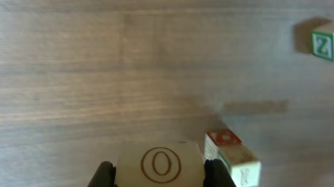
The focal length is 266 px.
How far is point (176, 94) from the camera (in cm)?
26.5
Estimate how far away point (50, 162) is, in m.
0.257
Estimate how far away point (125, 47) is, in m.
0.238
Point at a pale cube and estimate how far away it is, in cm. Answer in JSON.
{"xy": [160, 167], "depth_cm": 8.6}
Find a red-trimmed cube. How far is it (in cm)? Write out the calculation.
Position in the image: (224, 137)
Edge pixels: (204, 145), (241, 141)
Size in pixels = √((241 − 204)² + (145 − 141)²) = 37 px
True size ≈ 4.0 cm
Distance = focal length × true size ÷ size in pixels = 266 × 4.0 ÷ 37 = 28.8 cm
